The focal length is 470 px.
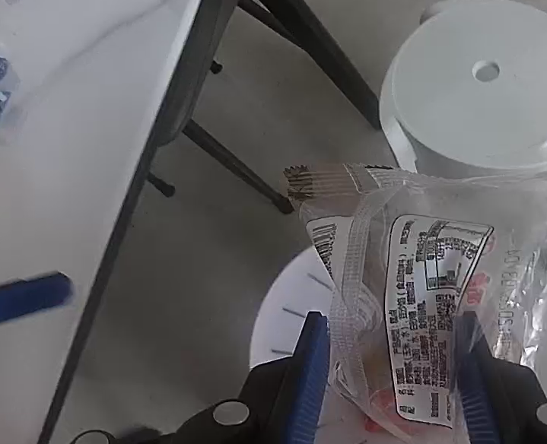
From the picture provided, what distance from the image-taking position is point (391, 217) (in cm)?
12.4

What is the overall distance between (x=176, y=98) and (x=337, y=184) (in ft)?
0.722

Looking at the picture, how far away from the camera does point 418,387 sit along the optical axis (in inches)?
4.37

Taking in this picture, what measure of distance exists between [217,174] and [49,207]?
37.56 inches

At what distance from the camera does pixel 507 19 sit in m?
0.543

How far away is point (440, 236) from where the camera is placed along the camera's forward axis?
107 millimetres

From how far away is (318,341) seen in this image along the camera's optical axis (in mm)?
103

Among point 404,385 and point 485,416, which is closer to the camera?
point 485,416

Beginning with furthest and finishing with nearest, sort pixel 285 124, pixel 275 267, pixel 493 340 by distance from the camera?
pixel 285 124 > pixel 275 267 > pixel 493 340

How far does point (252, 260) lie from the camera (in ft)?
3.737

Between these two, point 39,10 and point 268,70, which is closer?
point 39,10

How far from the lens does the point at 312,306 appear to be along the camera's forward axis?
20.10 inches

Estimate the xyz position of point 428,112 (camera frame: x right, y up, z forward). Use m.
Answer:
(0.192, 0.140, 0.557)

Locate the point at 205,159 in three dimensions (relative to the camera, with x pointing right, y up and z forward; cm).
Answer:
(-19.8, 17.7, 133.9)

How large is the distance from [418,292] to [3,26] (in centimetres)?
81.1

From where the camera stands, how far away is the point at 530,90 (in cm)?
49.5

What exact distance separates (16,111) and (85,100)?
157 mm

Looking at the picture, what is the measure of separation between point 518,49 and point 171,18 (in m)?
0.440

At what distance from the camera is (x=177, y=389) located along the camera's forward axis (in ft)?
3.711

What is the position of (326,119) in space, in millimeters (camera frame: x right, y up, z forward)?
(131, 261, 1175)

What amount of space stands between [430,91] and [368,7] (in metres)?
0.825

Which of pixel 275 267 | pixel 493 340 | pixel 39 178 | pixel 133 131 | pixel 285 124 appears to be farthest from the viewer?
pixel 285 124

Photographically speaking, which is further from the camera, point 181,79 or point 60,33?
point 60,33
